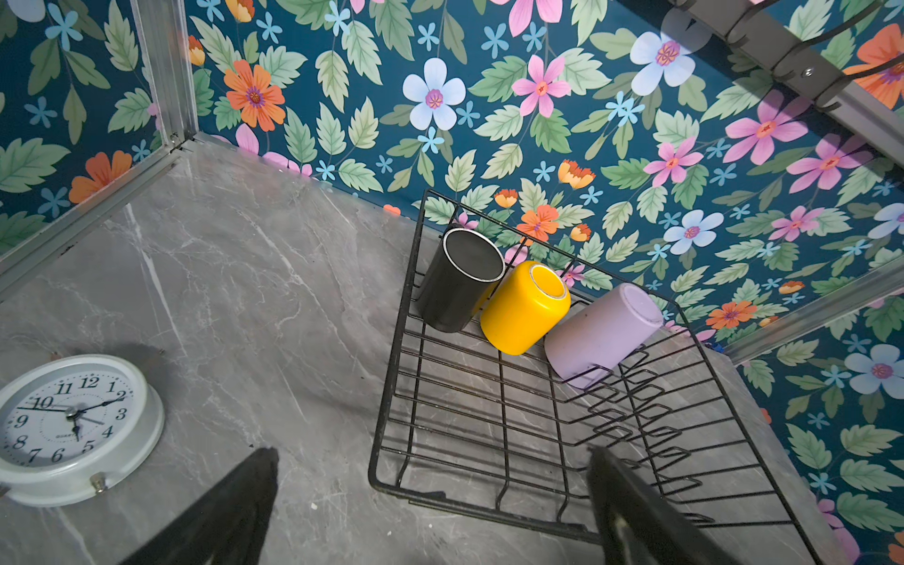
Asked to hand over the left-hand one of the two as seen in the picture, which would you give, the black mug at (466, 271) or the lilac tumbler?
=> The black mug
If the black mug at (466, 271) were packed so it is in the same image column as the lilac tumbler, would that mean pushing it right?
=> Yes
